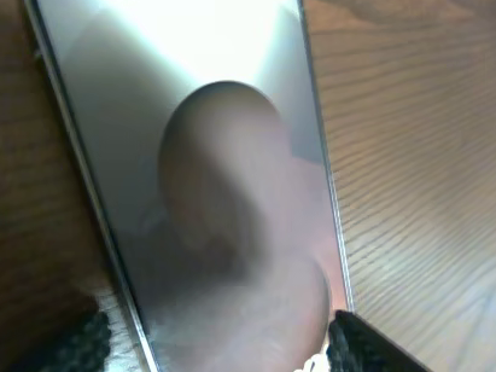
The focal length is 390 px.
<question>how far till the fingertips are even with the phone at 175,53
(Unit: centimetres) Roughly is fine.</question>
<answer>3 centimetres</answer>
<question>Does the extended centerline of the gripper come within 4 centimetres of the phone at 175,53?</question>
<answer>no</answer>
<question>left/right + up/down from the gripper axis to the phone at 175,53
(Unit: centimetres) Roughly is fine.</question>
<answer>1 centimetre left and 6 centimetres up</answer>
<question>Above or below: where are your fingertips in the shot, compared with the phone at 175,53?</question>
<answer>below</answer>
